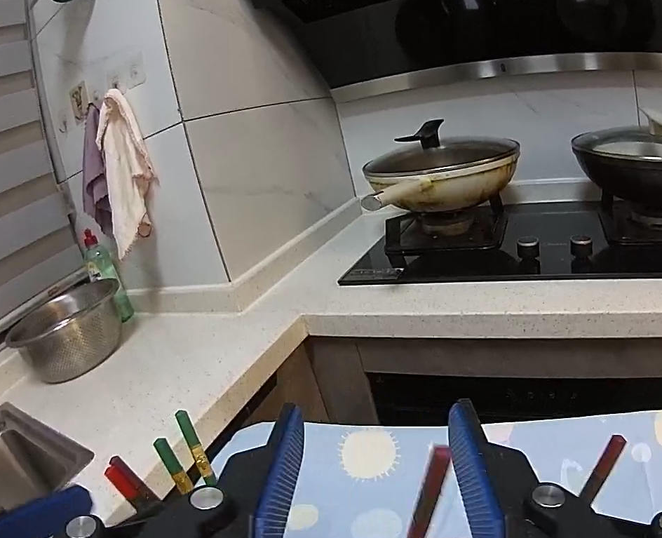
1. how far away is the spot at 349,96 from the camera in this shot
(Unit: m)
Looks like 1.101 meters.
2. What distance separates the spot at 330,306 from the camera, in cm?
The camera is 72.1 centimeters from the spot at 330,306.
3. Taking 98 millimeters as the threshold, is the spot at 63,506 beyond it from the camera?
yes
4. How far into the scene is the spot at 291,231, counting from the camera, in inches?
Maybe 38.0 inches.
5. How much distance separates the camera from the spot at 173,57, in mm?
It's about 658 millimeters away.
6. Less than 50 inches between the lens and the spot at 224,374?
yes
